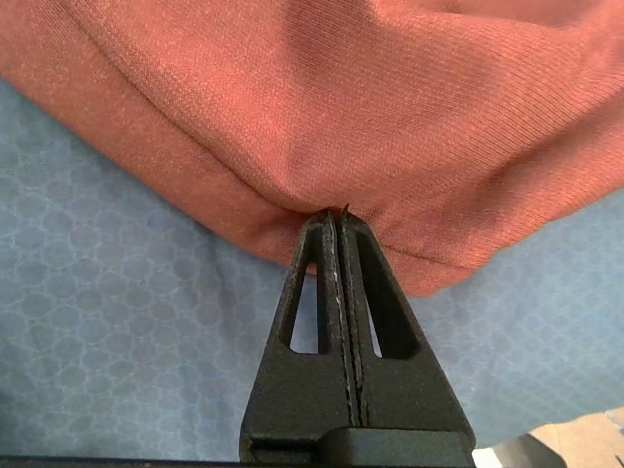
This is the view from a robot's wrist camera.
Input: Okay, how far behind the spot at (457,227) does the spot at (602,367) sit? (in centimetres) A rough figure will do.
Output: 4 cm
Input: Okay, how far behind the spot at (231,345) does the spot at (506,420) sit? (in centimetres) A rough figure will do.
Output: 3 cm
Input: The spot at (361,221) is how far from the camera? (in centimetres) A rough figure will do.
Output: 12 cm
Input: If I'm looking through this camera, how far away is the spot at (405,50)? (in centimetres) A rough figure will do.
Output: 12 cm
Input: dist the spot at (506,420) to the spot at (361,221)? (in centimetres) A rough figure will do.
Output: 11 cm
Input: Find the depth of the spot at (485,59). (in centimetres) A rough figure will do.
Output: 12 cm
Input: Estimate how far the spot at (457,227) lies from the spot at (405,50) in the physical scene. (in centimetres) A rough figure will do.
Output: 6 cm
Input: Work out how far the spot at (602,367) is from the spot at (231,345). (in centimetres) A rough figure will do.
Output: 16 cm
